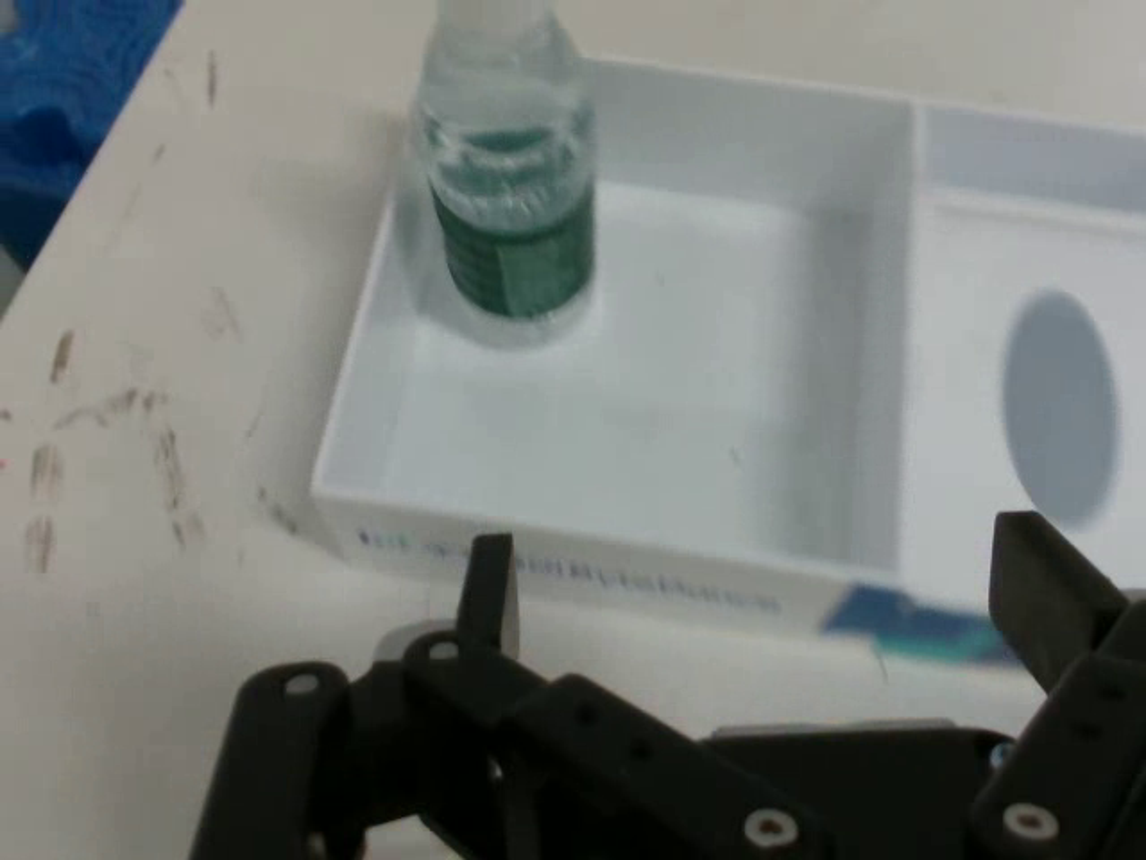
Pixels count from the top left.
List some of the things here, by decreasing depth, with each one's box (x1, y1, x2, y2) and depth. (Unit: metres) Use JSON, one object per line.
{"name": "blue plastic object", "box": [0, 0, 181, 269], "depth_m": 0.582}
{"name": "white box", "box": [313, 63, 1146, 659], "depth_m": 0.467}
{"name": "blue plastic object", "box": [822, 586, 1017, 665], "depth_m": 0.375}
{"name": "clear plastic bottle", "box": [417, 0, 596, 337], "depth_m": 0.343}

